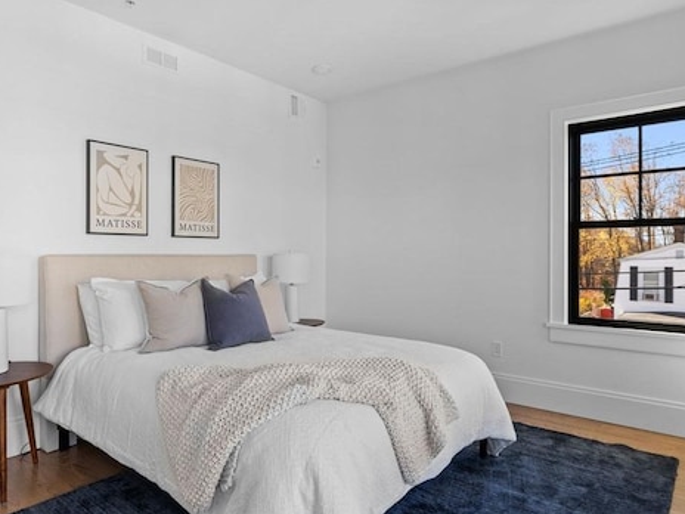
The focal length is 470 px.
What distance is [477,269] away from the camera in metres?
3.88

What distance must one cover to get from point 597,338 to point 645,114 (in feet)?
5.18

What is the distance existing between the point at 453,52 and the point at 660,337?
251cm

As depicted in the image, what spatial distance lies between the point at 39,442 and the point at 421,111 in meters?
3.73

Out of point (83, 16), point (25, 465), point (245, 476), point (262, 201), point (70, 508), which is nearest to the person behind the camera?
point (245, 476)

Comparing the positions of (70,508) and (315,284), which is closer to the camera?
(70,508)

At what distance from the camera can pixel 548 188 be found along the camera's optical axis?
354 centimetres

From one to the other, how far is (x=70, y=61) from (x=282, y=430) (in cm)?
275

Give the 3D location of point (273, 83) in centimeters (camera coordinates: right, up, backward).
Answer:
(-62, 157, -432)

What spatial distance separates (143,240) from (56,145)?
2.62 ft

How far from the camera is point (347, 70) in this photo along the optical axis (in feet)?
13.2

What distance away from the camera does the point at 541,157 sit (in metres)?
3.58

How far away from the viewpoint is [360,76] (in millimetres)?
4157

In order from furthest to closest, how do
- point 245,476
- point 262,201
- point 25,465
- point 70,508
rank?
point 262,201, point 25,465, point 70,508, point 245,476

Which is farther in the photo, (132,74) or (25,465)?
(132,74)

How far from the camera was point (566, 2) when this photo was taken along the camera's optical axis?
9.66 ft

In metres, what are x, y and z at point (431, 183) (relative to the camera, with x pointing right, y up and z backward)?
(0.78, 0.64, -4.15)

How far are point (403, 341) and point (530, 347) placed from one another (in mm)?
1362

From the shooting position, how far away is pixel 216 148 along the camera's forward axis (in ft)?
12.6

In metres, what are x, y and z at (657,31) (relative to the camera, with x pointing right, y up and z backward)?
(2.08, 1.48, -3.14)

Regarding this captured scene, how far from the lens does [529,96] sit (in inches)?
143

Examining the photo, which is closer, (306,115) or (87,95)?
(87,95)

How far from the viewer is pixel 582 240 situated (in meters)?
3.50
